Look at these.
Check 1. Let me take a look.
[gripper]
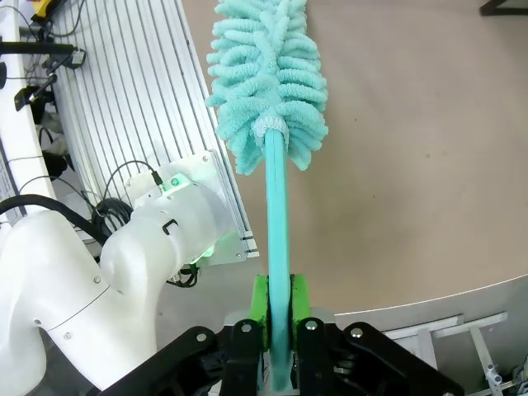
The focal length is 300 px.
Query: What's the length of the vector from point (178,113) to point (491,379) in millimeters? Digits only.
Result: 1583
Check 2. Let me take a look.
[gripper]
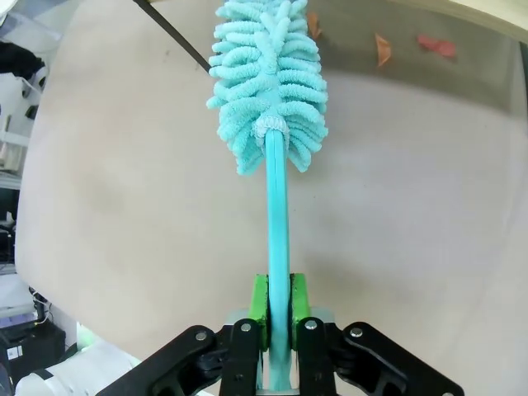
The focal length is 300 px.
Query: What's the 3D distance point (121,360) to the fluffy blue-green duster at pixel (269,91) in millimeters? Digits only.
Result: 597
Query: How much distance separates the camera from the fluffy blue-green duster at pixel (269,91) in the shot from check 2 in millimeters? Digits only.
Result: 144
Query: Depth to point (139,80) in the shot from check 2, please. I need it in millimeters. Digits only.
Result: 376
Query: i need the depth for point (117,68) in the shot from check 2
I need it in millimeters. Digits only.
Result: 391
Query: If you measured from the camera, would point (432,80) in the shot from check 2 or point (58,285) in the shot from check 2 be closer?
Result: point (432,80) in the shot from check 2
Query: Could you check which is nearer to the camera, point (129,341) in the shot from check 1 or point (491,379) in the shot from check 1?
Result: point (129,341) in the shot from check 1
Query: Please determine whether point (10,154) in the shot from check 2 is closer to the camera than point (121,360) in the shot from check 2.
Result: No
